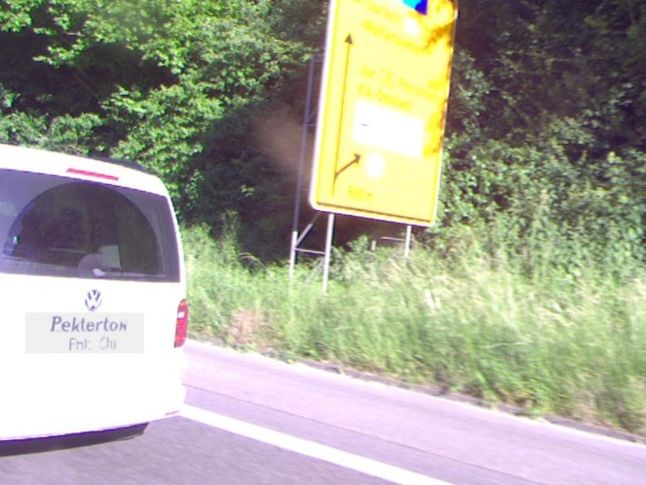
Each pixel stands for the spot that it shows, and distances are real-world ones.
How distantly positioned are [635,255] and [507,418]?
17.2 feet

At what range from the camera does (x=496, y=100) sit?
52.8 ft

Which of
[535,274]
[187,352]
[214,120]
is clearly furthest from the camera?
[214,120]

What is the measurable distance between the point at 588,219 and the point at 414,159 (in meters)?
3.21

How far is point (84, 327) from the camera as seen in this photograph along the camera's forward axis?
405cm

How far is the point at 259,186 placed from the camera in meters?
16.5

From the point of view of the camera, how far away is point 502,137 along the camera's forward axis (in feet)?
50.1

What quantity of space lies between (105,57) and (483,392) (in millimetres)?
16280

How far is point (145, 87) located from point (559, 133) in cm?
1093

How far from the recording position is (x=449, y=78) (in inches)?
584

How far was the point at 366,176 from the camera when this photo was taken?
13.4m

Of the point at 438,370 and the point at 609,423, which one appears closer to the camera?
the point at 609,423

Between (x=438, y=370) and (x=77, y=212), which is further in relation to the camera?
(x=438, y=370)

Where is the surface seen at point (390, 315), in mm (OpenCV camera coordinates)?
(860, 869, 10252)

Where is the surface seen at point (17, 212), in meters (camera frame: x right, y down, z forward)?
(-1.37, -0.13, 4.16)

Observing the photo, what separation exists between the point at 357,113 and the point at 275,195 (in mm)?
2702

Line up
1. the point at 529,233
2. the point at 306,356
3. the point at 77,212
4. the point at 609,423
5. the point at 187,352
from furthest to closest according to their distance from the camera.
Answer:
the point at 529,233 → the point at 306,356 → the point at 609,423 → the point at 187,352 → the point at 77,212

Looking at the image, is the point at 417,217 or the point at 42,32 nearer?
the point at 417,217

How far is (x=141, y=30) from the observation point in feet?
61.8

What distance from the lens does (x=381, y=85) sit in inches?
532

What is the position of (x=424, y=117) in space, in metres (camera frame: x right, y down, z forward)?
(1.79, -2.10, 14.36)

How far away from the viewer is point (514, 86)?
15183 mm

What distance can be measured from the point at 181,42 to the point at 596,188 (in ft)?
32.7
